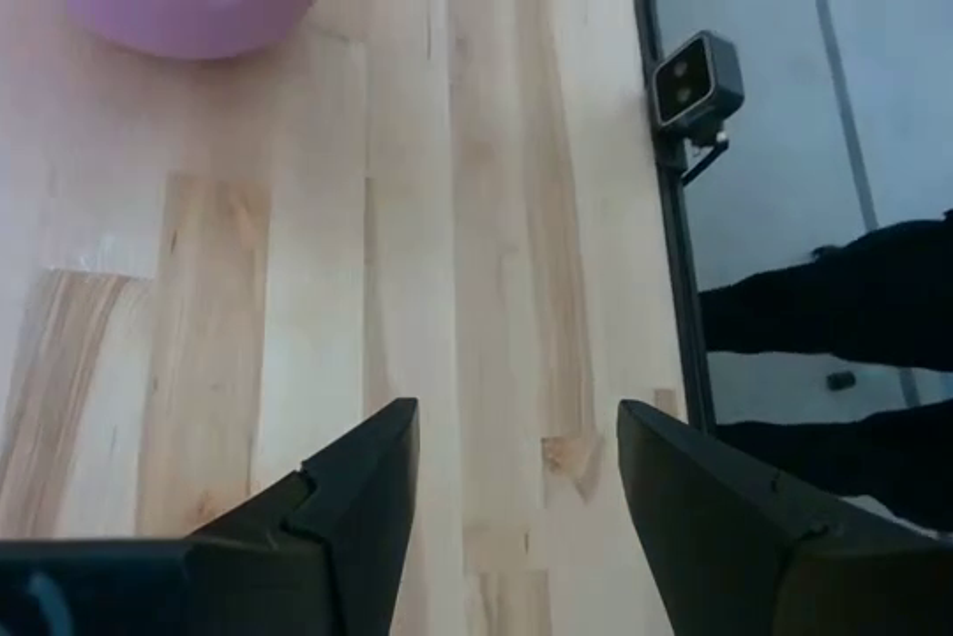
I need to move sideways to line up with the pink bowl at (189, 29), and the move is 11.2 cm left.
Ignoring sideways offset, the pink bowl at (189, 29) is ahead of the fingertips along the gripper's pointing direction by 13.4 cm.
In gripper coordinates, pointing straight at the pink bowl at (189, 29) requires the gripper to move up.
